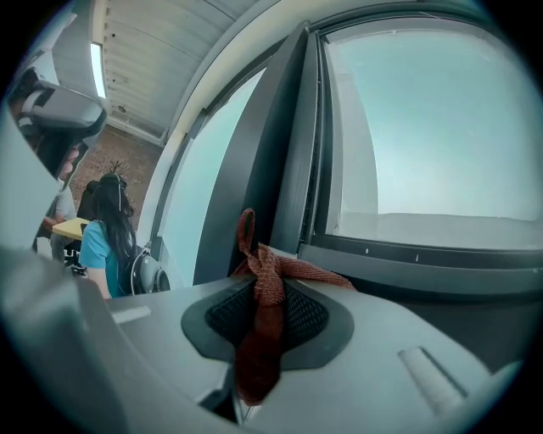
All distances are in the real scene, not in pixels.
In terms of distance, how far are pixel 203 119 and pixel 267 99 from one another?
2.070m

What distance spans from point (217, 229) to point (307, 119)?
0.154 meters

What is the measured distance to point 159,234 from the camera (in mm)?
1256

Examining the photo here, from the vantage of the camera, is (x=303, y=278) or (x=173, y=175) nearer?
(x=303, y=278)

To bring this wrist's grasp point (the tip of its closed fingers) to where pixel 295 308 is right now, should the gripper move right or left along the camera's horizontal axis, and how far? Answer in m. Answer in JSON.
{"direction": "right", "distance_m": 0.023}

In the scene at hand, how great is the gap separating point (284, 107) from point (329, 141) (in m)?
0.071

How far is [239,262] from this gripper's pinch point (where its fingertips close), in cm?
2.3

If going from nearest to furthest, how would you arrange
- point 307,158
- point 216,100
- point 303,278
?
point 303,278
point 307,158
point 216,100

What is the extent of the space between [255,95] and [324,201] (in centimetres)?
20.4

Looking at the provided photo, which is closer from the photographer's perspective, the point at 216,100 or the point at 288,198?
the point at 288,198

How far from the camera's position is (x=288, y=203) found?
0.112 meters

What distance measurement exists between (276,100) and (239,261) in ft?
0.600

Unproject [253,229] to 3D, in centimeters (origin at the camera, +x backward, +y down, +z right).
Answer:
(-12.0, 1.6, -1.7)

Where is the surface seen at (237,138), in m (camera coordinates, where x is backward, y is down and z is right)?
(-0.152, -0.098, -0.045)

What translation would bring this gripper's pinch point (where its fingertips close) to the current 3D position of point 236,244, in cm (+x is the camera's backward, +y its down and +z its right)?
(-0.4, -2.4, -2.4)

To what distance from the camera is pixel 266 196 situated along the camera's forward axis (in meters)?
0.118

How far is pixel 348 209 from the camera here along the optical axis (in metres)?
0.153

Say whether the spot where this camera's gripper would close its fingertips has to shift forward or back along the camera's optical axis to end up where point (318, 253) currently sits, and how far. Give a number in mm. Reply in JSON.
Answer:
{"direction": "back", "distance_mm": 20}

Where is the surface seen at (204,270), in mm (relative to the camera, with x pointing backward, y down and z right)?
(-123, 63, -72)

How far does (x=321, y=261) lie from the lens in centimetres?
8.3

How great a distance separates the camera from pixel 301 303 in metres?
0.066

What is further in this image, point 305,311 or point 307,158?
point 307,158

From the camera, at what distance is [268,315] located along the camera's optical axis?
0.078 m

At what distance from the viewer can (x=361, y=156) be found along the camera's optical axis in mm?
154

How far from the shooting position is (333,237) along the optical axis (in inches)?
4.17

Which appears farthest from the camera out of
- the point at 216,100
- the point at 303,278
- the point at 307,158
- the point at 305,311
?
the point at 216,100

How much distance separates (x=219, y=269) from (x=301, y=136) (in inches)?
6.09
